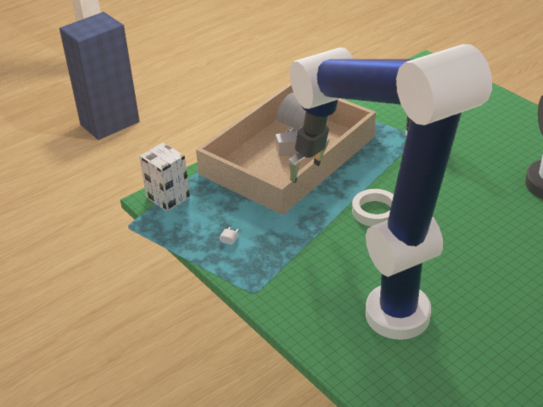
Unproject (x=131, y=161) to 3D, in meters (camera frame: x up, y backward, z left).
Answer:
(0.155, -3.127, 0.520)

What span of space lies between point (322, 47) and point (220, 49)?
0.454m

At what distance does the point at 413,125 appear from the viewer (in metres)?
1.313

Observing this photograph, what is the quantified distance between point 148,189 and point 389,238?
690 mm

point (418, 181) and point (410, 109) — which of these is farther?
point (418, 181)

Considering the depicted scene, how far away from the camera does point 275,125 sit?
7.219 ft

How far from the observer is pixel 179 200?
1963 millimetres

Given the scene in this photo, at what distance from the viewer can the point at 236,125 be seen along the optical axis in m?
2.083

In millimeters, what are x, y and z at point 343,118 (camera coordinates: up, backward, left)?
(219, -2171, -184)

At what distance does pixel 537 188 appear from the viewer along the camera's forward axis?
1926mm

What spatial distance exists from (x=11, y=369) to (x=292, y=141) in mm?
1050

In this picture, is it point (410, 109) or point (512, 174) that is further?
point (512, 174)

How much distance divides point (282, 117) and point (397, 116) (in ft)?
1.100

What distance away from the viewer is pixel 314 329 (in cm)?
165.7

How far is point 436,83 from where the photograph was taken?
1209mm

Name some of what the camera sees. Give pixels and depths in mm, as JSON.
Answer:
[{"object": "charger", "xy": [228, 236], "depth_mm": 1844}, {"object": "box", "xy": [165, 176], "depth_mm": 1891}]

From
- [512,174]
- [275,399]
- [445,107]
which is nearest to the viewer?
[445,107]

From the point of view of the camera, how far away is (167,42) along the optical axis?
3.811m
